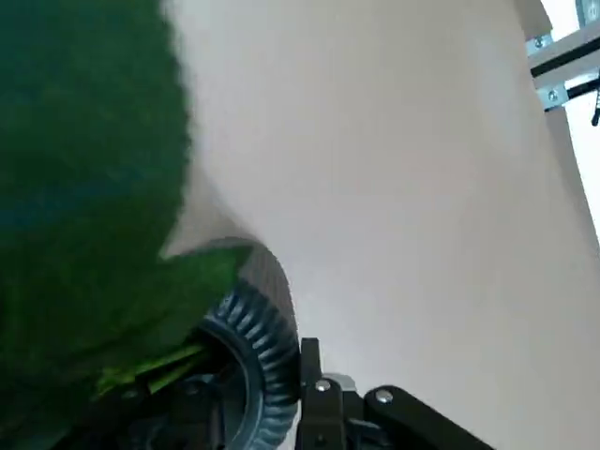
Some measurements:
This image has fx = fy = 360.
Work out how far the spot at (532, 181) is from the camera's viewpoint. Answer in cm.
That's 40.2 centimeters.
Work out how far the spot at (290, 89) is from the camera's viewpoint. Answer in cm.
That's 33.9 centimeters.
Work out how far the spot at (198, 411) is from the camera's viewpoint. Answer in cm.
That's 9.9 centimeters.
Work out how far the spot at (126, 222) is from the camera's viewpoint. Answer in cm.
That's 23.6 centimeters.
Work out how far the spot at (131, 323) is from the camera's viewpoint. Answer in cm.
That's 14.9 centimeters.
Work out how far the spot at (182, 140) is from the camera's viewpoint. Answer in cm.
That's 30.6 centimeters.
